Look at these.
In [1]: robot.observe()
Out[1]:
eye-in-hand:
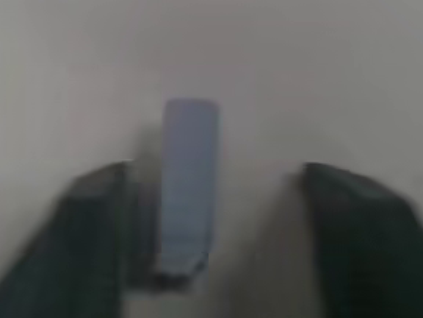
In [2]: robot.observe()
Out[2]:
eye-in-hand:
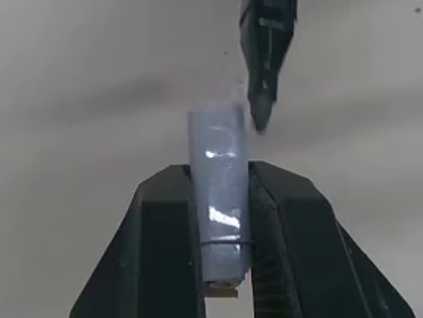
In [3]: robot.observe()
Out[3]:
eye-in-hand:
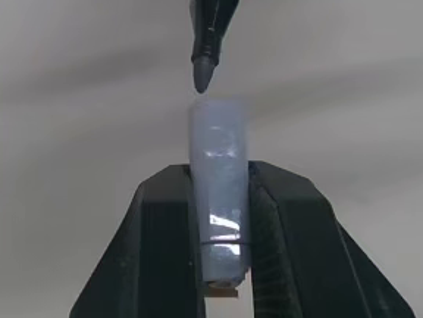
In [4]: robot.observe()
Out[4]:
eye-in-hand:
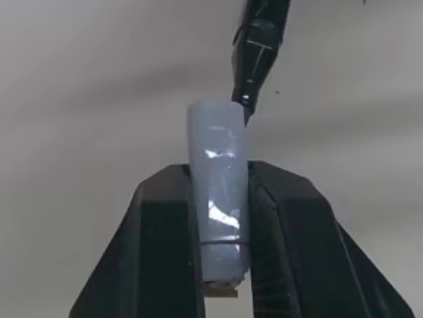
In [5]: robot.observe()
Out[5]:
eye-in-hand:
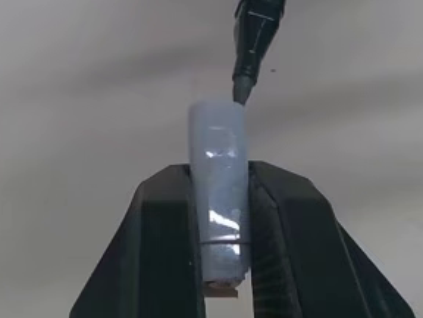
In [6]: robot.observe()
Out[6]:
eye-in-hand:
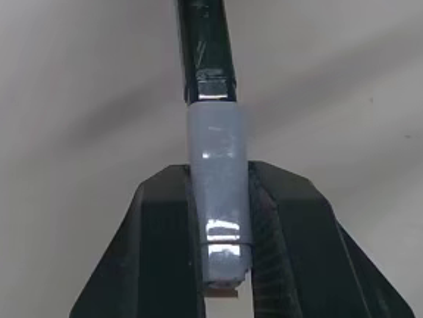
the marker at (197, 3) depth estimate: 0.10 m
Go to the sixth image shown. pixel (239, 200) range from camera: 0.09 m
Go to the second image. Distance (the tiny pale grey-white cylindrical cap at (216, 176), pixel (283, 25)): 0.04 m
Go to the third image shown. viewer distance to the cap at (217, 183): 0.09 m
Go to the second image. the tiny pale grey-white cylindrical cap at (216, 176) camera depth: 0.09 m
